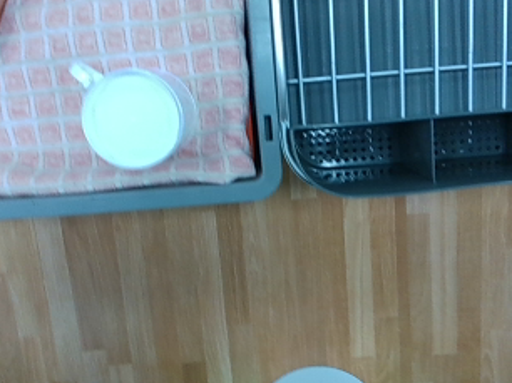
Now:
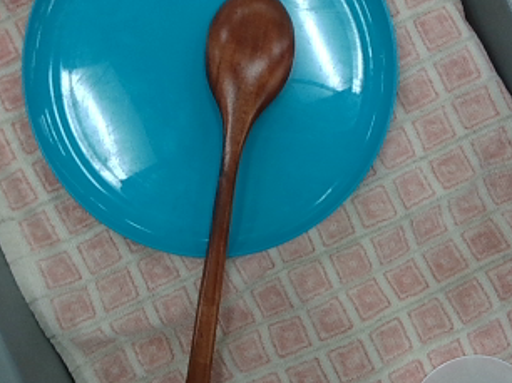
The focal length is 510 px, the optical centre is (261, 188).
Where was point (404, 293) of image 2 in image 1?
[135, 19]
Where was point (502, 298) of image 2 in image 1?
[191, 43]
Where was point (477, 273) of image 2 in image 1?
[182, 23]
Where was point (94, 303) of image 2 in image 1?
out of view
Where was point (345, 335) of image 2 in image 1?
[89, 29]
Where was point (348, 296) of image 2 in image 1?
[99, 8]
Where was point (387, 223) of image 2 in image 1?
out of view
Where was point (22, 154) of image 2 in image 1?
out of view
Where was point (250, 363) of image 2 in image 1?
[30, 28]
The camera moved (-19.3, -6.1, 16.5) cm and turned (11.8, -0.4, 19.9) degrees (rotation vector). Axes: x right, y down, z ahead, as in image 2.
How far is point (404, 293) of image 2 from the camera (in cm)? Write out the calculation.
In image 1: (135, 19)
Lens distortion: small
Without the rotation = (135, 19) rotated by (-11.8, 0.4, -19.9) degrees = (113, 177)
Parallax in x = 113 - 404 = -291 px
Pixels from centre = 113 - 261 = -148 px
Depth = (focal length × move right - pixels from centre × move ahead) / parallax = (510 × (-19.3) - (-148) × 16.5) / (-291) = (-9843 - (-2442)) / (-291) = -7401 / (-291) = 25.4 cm
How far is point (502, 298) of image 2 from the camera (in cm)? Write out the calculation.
In image 1: (191, 43)
Lens distortion: small
Without the rotation = (191, 43) rotated by (-11.8, 0.4, -19.9) degrees = (171, 180)
Parallax in x = 171 - 502 = -331 px
Pixels from centre = 171 - 261 = -90 px
Depth = (focal length × move right - pixels from centre × move ahead) / parallax = (510 × (-19.3) - (-90) × 16.5) / (-331) = (-9843 - (-1485)) / (-331) = -8358 / (-331) = 25.3 cm
